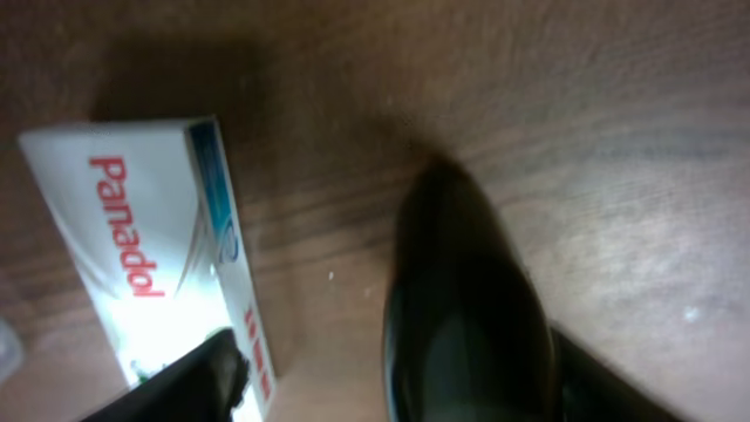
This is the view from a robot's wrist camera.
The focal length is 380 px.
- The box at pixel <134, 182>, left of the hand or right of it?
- left
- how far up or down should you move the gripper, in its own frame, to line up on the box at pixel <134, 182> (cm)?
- up: 3.2 cm
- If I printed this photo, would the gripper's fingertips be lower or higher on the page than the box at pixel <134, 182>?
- lower
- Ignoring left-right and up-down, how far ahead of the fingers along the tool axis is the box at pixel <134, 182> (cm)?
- 3.2 cm
